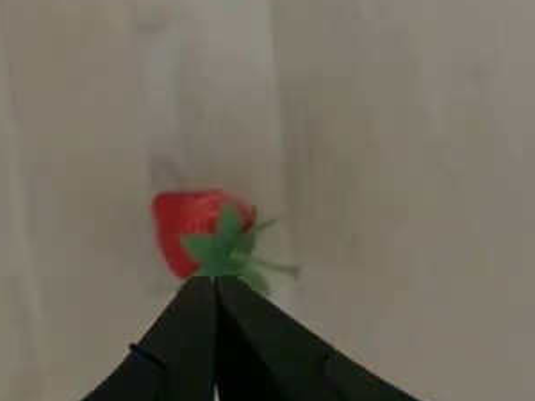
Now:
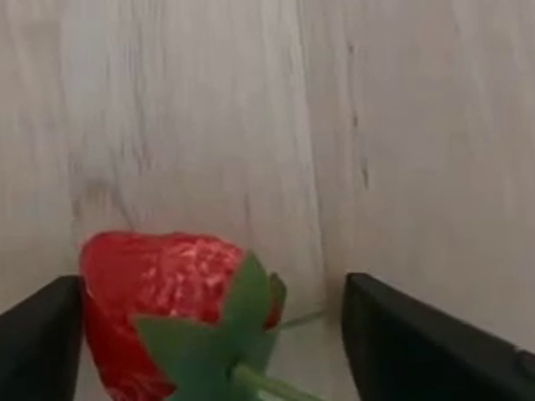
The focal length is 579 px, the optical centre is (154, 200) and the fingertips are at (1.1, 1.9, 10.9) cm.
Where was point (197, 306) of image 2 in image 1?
[208, 221]
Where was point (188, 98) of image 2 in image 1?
[211, 113]
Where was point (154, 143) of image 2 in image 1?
[192, 138]
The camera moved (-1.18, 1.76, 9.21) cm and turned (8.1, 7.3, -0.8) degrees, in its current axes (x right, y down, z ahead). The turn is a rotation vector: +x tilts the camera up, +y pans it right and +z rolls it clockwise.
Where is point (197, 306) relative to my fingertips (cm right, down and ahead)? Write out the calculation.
In image 1: (208, 221)
Lens distortion: small
With the camera's turn undone = (208, 221) rotated by (-8.1, -7.3, 0.8) degrees = (133, 304)
Parallax in x = 133 - 197 = -64 px
Pixels from centre = 133 - 154 = -21 px
Depth = (focal length * move right - pixels from centre * move ahead) / parallax = (579 * (-1.18) - (-21) * 9.21) / (-64) = (-683.22 - (-193.41)) / (-64) = -489.81 / (-64) = 7.7 cm
Right of the camera = (x - centre x) * depth / focal length = (197 - 154) * 7.7 / 579 = 0.6 cm
Down from the camera = (y - centre y) * depth / focal length = (306 - 200) * 7.7 / 579 = 1.4 cm
Offset = (right, down, depth) - fingertips = (0.6, 1.4, 7.7) - (1.1, 1.9, 10.9) = (-0.5, -0.5, -3.2) cm
If I closed now, would that point be between the fingertips? maybe
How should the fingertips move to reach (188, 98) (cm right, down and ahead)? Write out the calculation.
In image 1: (211, 113)
Lens distortion: small
With the camera's turn undone = (211, 113) rotated by (-8.1, -7.3, 0.8) degrees = (137, 196)
Parallax in y = 196 - 98 = 98 px
Pixels from centre = 196 - 200 = -4 px
Depth = (focal length * move down - pixels from centre * move ahead) / parallax = (579 * 1.76 - (-4) * 9.21) / 98 = (1019.04 - (-36.84)) / 98 = 1055.88 / 98 = 10.8 cm
Right of the camera = (x - centre x) * depth / focal length = (188 - 154) * 10.8 / 579 = 0.6 cm
Down from the camera = (y - centre y) * depth / focal length = (98 - 200) * 10.8 / 579 = -1.9 cm
Offset = (right, down, depth) - fingertips = (0.6, -1.9, 10.8) - (1.1, 1.9, 10.9) = (-0.5, -3.8, -0.1) cm
If I closed now, would that point be between the fingertips? no
